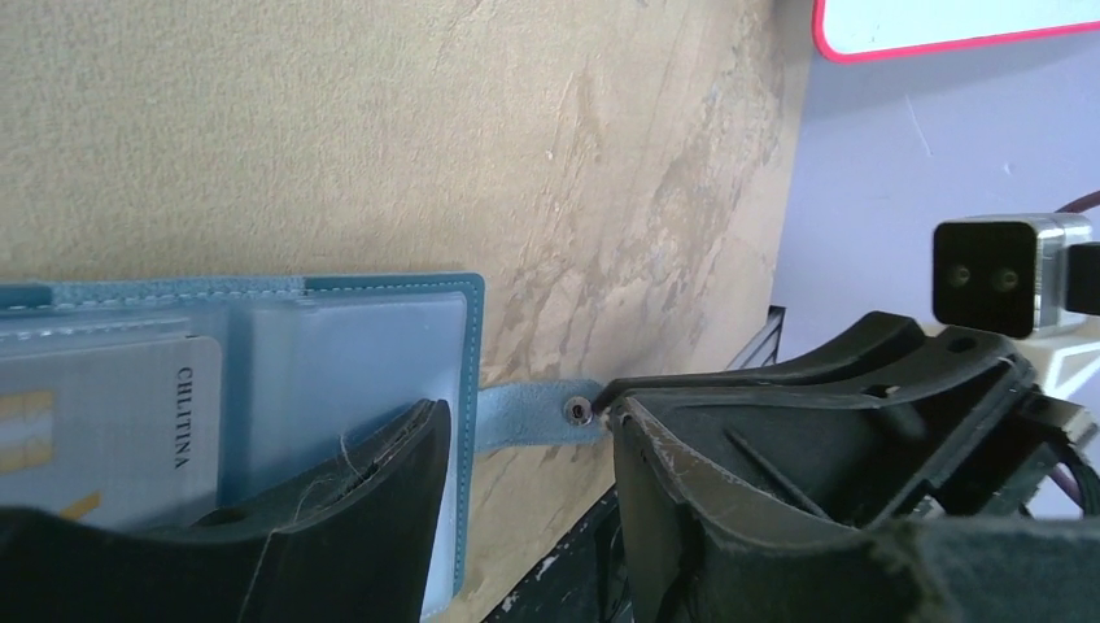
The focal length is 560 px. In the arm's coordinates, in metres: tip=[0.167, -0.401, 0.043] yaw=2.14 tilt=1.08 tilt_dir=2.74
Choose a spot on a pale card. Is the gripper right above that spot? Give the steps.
Pale card: pixel (104, 415)
Spot straight below the gripper: (460, 390)
Gap right in the image ≈ -0.082 m
Gap up in the image ≈ 0.029 m, after correcting for the viewing angle (in raw pixels, the point is below the landing spot)
Image right, in the arm's axes = (cos(yaw), sin(yaw)) = (cos(2.14), sin(2.14)) = (-0.539, 0.842)
Image up, in the arm's axes = (-sin(yaw), cos(yaw)) = (-0.842, -0.539)
Move = gap right × image right + gap up × image up = -0.082 × (-0.539, 0.842) + 0.029 × (-0.842, -0.539) = (0.020, -0.085) m
New position = tip + move = (0.167, -0.401) + (0.020, -0.085) = (0.187, -0.486) m
Length of the move = √(0.020² + (-0.085)²) = 0.087 m
Lined up (within 0.02 m)? 0.087 ≥ 0.02, so no
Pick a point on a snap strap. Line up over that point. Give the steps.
Snap strap: pixel (526, 418)
Spot straight below the gripper: (460, 390)
Gap right in the image ≈ 0.043 m
Gap up in the image ≈ -0.030 m
Image right, in the arm's axes = (cos(yaw), sin(yaw)) = (cos(2.14), sin(2.14)) = (-0.539, 0.842)
Image up, in the arm's axes = (-sin(yaw), cos(yaw)) = (-0.842, -0.539)
Move = gap right × image right + gap up × image up = 0.043 × (-0.539, 0.842) + (-0.030) × (-0.842, -0.539) = (0.002, 0.052) m
New position = tip + move = (0.167, -0.401) + (0.002, 0.052) = (0.169, -0.349) m
Length of the move = √(0.002² + 0.052²) = 0.052 m
Lined up before the move (within 0.02 m)? 0.052 ≥ 0.02, so no
